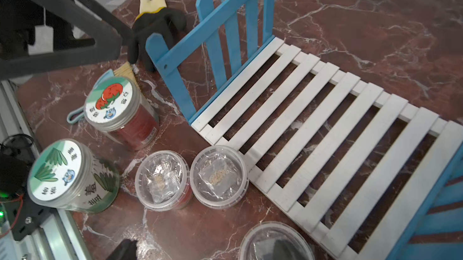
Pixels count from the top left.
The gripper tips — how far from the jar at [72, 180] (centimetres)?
Roughly 23.4 centimetres
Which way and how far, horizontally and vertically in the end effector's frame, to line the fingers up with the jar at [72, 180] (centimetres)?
Left by 16.6 centimetres; down by 8.3 centimetres
